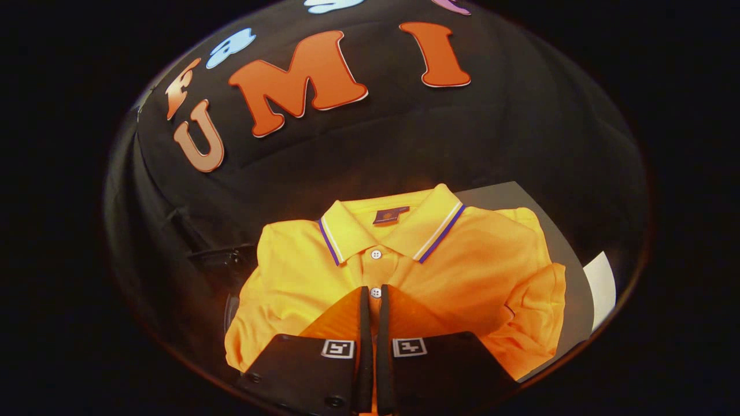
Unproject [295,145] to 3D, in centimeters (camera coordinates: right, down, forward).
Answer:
(-25.1, -23.3, 51.2)

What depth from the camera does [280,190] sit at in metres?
0.62

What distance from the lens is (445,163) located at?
23.18 inches

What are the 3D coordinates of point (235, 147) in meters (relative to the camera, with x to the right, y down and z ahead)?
(-0.493, -0.257, 0.474)

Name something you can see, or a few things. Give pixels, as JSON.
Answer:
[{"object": "white sheet", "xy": [600, 282]}, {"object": "folded yellow polo shirt", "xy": [462, 259]}, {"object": "grey board", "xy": [509, 196]}]

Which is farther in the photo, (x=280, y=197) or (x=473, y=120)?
(x=280, y=197)

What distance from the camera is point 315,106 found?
429mm

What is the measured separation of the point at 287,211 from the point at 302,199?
0.10 meters

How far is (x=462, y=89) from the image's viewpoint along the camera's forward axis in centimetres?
40.3

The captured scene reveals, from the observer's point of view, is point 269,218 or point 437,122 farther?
point 269,218

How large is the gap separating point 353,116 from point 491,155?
51.1 cm

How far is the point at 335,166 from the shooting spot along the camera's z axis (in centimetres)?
57.7

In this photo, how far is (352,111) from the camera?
0.46 m

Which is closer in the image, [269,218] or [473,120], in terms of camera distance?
[473,120]

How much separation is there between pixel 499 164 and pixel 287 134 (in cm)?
76.9

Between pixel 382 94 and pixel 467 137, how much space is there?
0.32 m

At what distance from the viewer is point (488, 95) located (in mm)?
403

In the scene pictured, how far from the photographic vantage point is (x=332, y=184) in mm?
621
